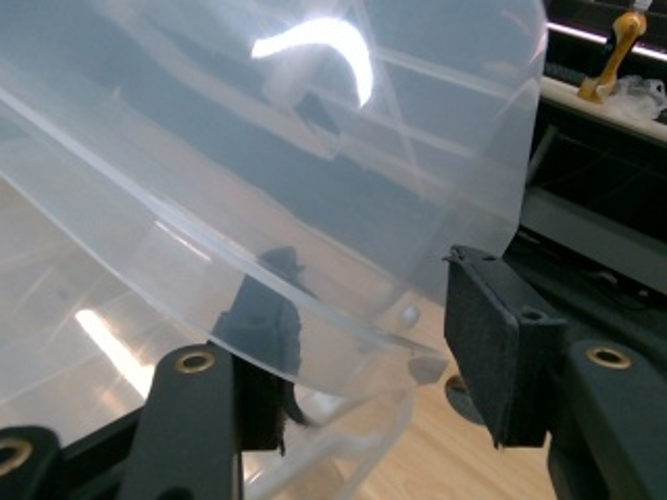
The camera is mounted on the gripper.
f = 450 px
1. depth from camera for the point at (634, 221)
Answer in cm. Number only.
157.8
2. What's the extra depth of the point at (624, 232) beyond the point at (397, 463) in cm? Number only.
111.6
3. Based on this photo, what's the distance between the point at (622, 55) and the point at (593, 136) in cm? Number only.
26.7
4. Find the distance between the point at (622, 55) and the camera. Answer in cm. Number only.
100.6
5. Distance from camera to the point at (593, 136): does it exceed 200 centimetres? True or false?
false
